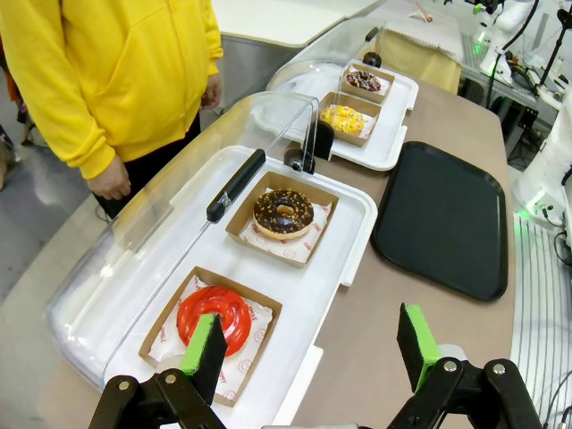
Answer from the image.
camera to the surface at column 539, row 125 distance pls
Roughly 1.548 metres.
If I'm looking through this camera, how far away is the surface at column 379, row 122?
Roughly 0.717 metres.
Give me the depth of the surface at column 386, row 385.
Roughly 0.369 metres.
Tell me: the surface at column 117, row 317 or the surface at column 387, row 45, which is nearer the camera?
The surface at column 117, row 317.
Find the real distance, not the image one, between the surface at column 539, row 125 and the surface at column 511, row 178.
Roughly 1.203 metres.
